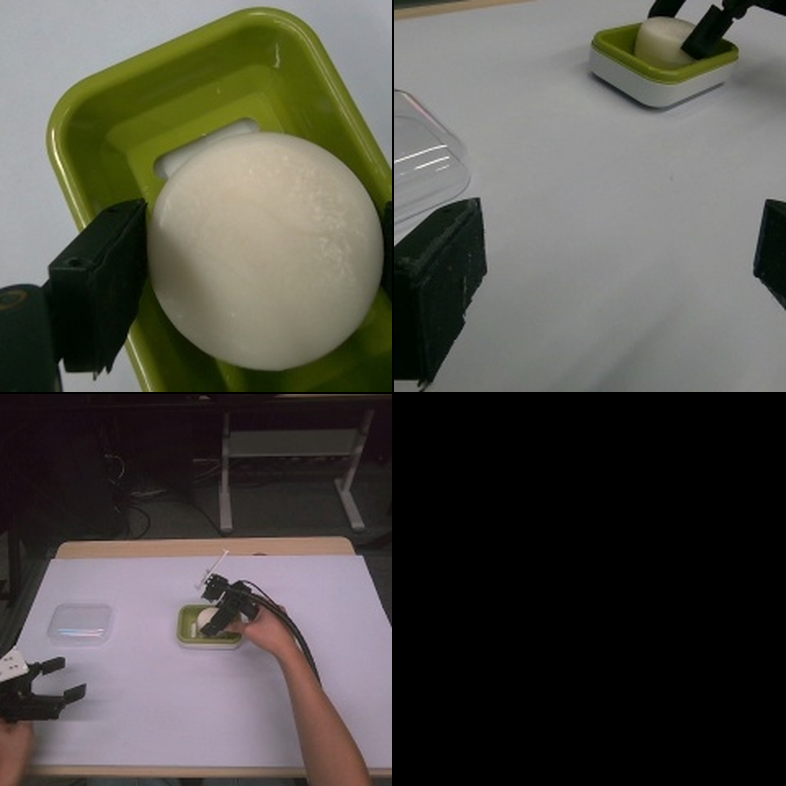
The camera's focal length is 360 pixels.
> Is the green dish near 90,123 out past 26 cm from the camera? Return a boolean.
false
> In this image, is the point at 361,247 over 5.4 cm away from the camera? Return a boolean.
true
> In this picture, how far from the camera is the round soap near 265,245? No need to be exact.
7 cm
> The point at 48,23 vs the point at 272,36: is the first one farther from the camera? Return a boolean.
true
